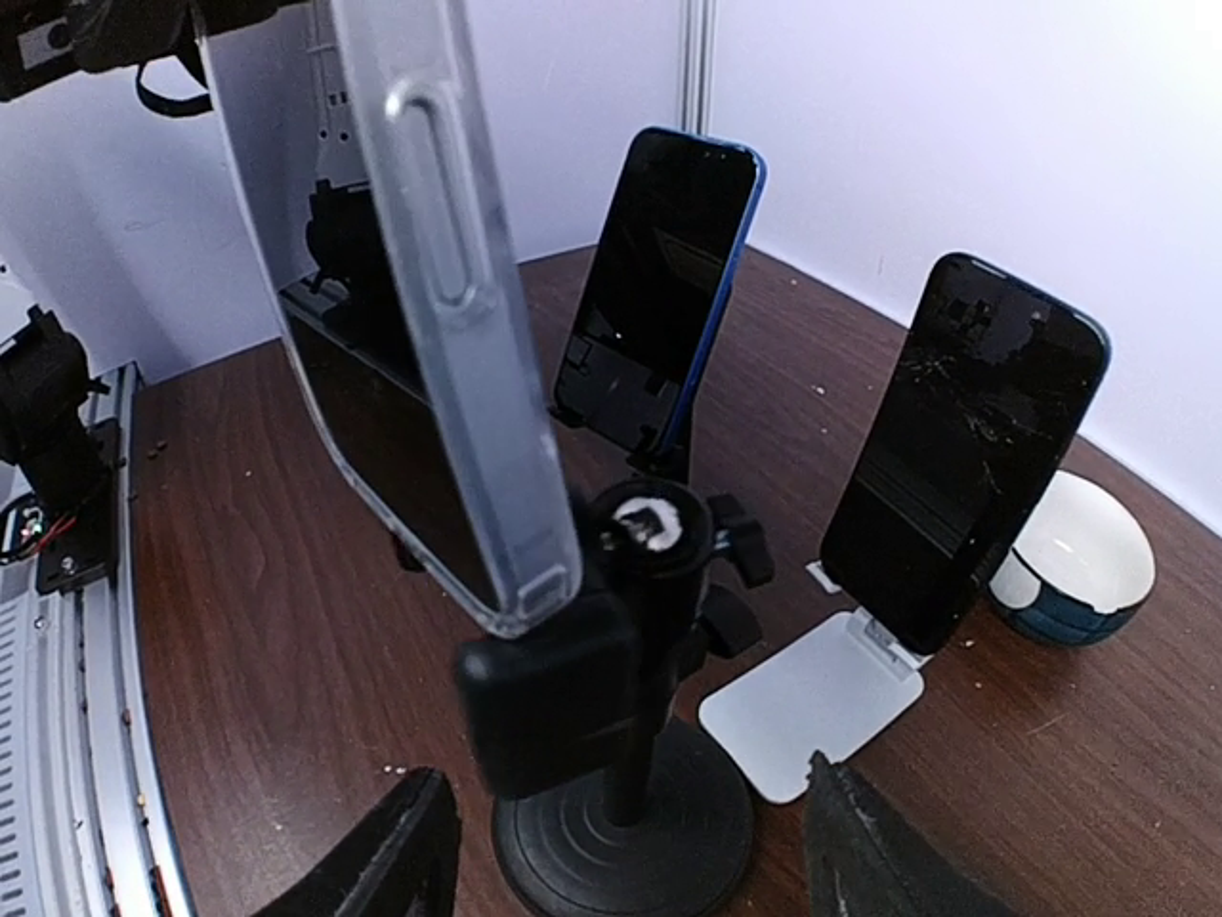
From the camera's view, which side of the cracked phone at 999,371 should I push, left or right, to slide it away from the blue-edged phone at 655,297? left
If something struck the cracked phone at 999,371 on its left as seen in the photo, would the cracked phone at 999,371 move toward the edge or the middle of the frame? the edge
